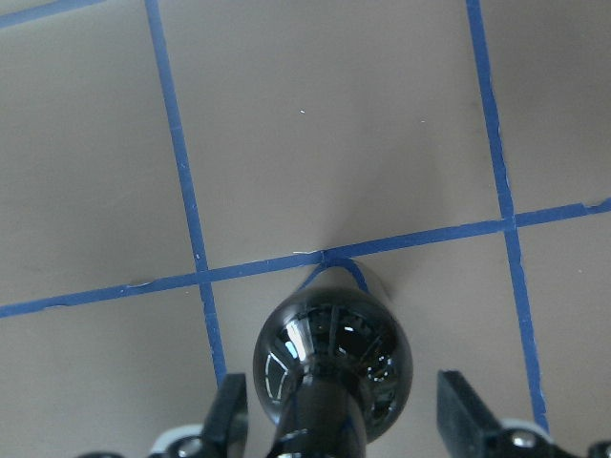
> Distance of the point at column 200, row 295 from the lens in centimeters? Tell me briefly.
The distance from the camera to the point at column 200, row 295 is 36.1cm.
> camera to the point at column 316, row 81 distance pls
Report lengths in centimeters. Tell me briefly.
The point at column 316, row 81 appears at a camera distance of 34.3cm.
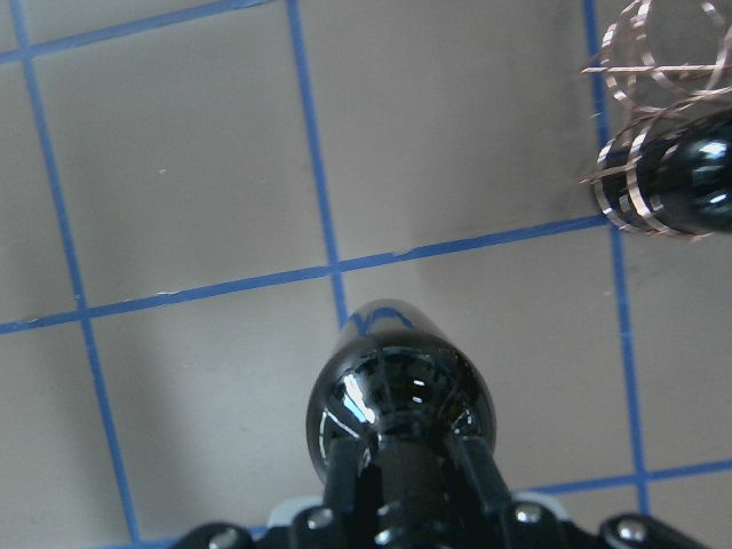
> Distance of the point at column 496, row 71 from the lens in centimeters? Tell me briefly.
The distance from the camera to the point at column 496, row 71 is 44.9cm.
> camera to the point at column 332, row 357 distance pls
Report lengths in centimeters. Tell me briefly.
The point at column 332, row 357 appears at a camera distance of 21.4cm.
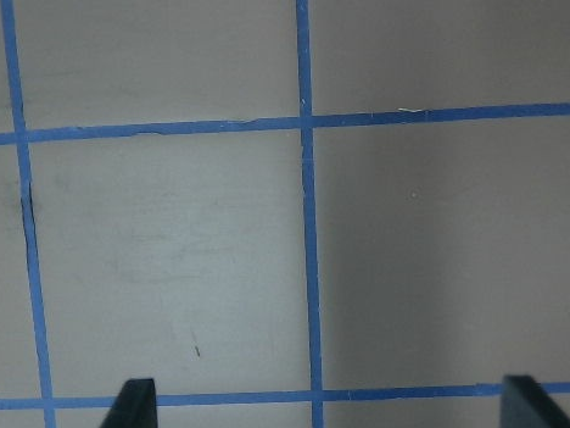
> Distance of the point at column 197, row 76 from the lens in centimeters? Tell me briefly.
The distance from the camera to the point at column 197, row 76 is 45.9cm.
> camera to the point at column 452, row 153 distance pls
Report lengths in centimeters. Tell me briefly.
The point at column 452, row 153 appears at a camera distance of 46.4cm.
